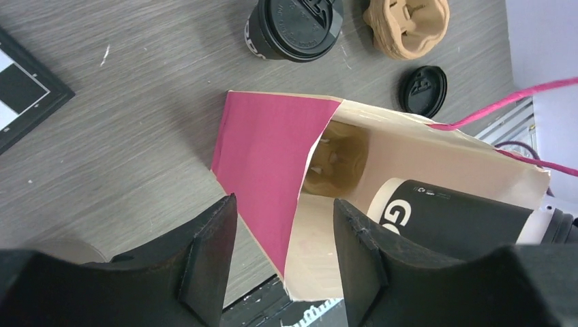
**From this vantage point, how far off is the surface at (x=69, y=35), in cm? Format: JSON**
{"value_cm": 30.6}

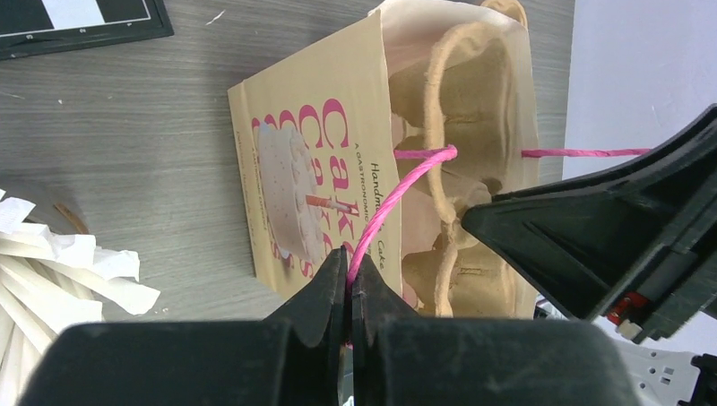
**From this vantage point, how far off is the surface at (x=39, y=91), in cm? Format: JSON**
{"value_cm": 31.4}

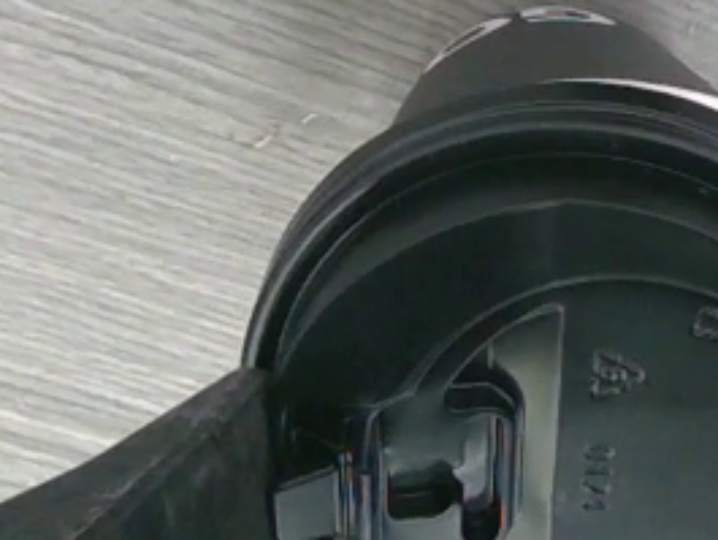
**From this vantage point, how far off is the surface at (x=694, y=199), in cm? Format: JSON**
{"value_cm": 13.2}

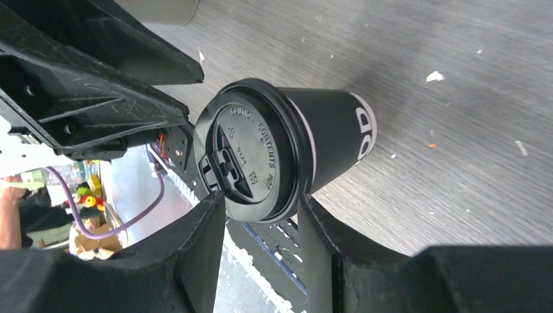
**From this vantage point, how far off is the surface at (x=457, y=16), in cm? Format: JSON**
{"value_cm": 18.6}

